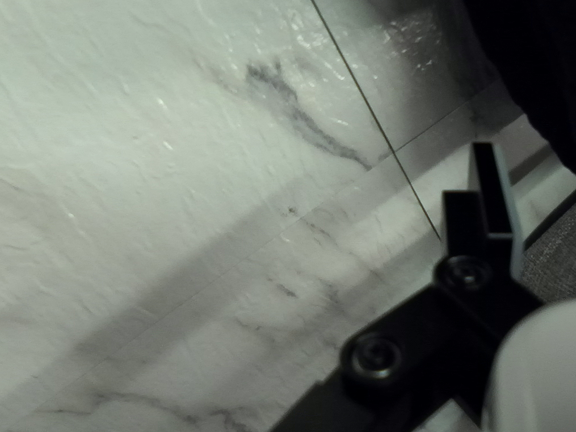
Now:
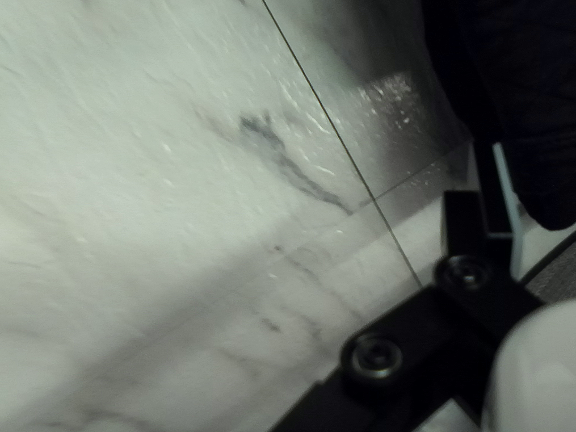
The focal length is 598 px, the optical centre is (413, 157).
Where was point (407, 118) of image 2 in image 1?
[430, 60]
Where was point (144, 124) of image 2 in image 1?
[136, 78]
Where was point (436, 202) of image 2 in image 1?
[458, 152]
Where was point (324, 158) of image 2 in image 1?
[341, 108]
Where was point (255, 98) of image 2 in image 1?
[262, 42]
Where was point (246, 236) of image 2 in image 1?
[257, 199]
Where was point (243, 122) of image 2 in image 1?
[250, 71]
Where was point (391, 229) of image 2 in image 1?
[411, 183]
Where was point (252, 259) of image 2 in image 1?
[265, 223]
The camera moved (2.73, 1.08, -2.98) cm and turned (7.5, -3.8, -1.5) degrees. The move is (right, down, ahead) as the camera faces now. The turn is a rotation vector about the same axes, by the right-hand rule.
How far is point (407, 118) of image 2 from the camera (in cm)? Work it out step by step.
Match in image 1: (430, 60)
Lens distortion: small
Corrected for the turn = (430, 60) rotated by (-7.5, 3.8, 1.5) degrees = (471, 140)
Parallax in x = 471 - 407 = 64 px
Pixels from centre = 471 - 413 = 58 px
Depth = (focal length * move right - pixels from centre * move ahead) / parallax = (598 * 2.73 - 58 * (-2.98)) / 64 = (1632.54 - (-172.84)) / 64 = 1805.38 / 64 = 28.2 cm
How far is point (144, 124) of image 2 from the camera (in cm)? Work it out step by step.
Match in image 1: (136, 78)
Lens distortion: small
Corrected for the turn = (136, 78) rotated by (-7.5, 3.8, 1.5) degrees = (186, 151)
Parallax in x = 186 - 144 = 42 px
Pixels from centre = 186 - 413 = -227 px
Depth = (focal length * move right - pixels from centre * move ahead) / parallax = (598 * 2.73 - (-227) * (-2.98)) / 42 = (1632.54 - 676.46) / 42 = 956.08 / 42 = 22.8 cm
